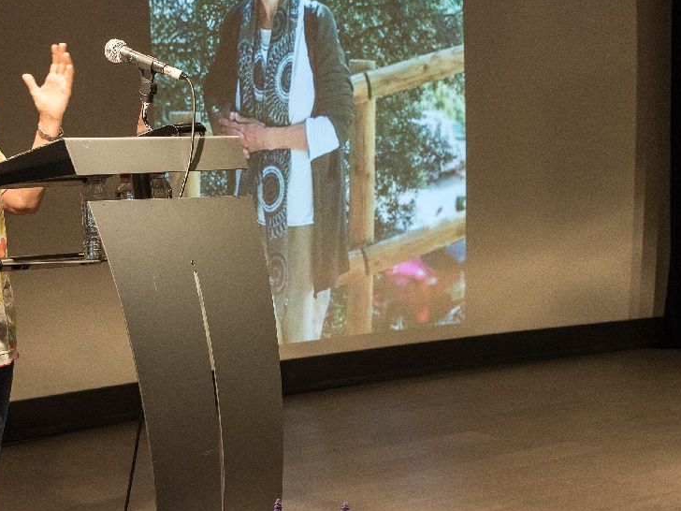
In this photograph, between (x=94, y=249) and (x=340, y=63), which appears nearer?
(x=94, y=249)

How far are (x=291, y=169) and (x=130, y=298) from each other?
4.44m

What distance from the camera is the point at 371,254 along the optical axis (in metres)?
7.35

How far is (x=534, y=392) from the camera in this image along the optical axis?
714 centimetres

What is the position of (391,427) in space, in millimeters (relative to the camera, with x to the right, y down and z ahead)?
(230, 783, 6274)

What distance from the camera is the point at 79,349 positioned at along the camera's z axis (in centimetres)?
633

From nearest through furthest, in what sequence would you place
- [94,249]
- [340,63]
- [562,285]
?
1. [94,249]
2. [340,63]
3. [562,285]

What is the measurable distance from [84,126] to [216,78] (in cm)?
74

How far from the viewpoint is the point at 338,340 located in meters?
7.31

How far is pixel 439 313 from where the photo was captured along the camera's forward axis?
775 centimetres

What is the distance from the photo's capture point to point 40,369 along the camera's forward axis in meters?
6.19

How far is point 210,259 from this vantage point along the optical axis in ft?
8.68

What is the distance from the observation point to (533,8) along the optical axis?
8.17 m

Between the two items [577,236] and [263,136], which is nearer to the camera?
[263,136]

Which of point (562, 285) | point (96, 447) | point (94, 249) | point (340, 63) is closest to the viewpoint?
point (94, 249)

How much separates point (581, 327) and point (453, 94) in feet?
5.82

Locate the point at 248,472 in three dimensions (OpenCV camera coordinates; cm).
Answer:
(-18, 42, 266)

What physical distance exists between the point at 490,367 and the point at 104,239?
5.70 metres

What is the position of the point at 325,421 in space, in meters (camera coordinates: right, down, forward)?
(-0.07, 0.78, 6.44)

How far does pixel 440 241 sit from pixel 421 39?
1.13m

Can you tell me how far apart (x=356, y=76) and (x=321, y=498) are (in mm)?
2925

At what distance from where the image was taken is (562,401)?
690 centimetres
